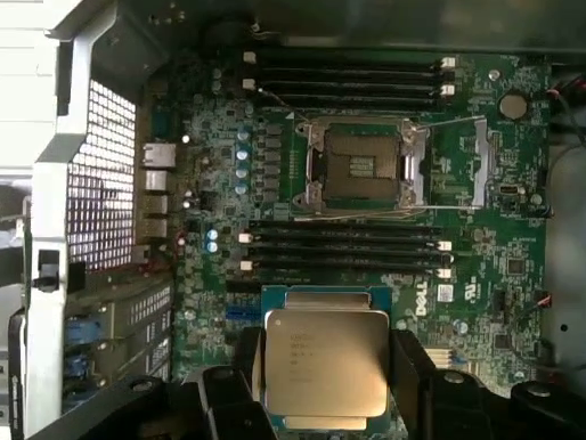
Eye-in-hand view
Tell me the distance between the camera and the cpu at (x=325, y=365).
[A] 66.9 centimetres [B] 30.8 centimetres [C] 14.2 centimetres
C
Kindly provide the distance between the surface at (x=478, y=55) and the surface at (x=133, y=303).
[A] 58.9 centimetres [B] 30.9 centimetres
B
Can you tell if the surface at (x=170, y=412) is closer to the camera than the surface at (x=2, y=60)?
[A] Yes [B] No
A
